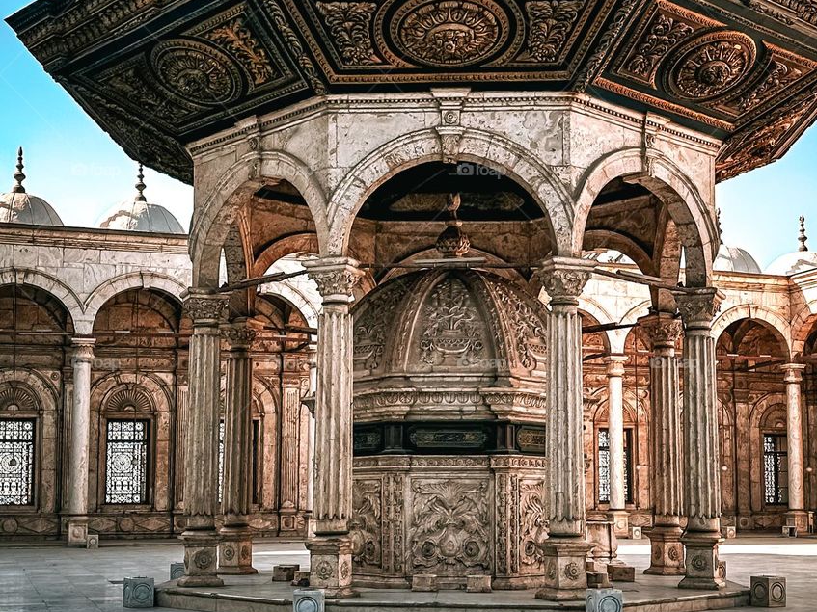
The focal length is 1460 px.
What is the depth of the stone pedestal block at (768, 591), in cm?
1278.1
